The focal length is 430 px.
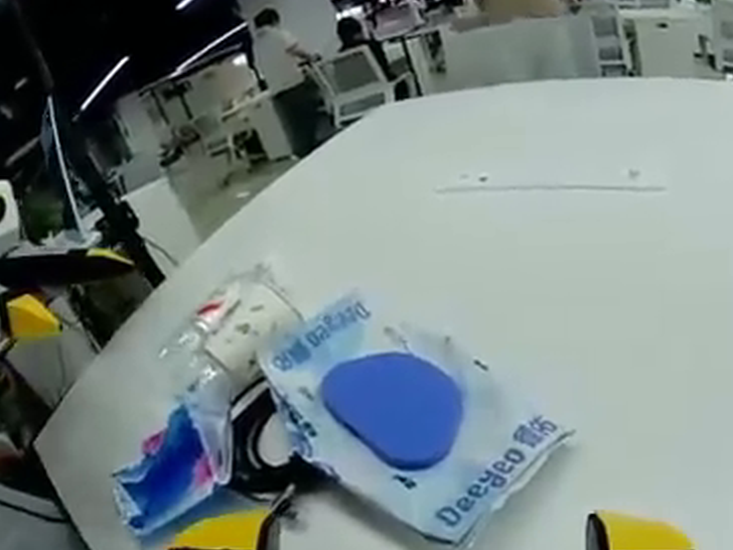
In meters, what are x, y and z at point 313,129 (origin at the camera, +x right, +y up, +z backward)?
(-0.521, 1.361, -3.811)

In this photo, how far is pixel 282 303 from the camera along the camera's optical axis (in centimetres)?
37.3

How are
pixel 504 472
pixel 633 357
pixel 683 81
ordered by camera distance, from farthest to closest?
pixel 683 81 > pixel 633 357 > pixel 504 472

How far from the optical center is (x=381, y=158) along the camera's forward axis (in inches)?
30.27

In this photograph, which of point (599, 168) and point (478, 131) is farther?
point (478, 131)

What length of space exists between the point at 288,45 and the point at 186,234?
86.48 inches

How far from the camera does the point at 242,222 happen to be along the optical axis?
0.775 m

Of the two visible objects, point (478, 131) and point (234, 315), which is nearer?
point (234, 315)

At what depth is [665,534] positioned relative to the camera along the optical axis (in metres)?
0.065

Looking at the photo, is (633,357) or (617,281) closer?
(633,357)

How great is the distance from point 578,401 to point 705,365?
3.76 inches

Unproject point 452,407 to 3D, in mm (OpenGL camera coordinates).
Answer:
(51, -81, -246)

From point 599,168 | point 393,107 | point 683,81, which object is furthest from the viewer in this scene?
point 393,107

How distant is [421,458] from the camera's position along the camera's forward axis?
22.0cm

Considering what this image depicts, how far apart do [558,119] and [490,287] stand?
465 millimetres

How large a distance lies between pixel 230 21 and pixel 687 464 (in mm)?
6256

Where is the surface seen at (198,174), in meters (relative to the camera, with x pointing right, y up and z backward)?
(-2.101, 1.280, -4.904)

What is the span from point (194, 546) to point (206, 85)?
603.8cm

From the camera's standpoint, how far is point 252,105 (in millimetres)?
4231

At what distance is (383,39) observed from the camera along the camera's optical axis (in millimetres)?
3210

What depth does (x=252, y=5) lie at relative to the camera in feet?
15.563

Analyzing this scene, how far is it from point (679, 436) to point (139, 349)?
61.9cm

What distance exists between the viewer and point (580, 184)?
44.8cm
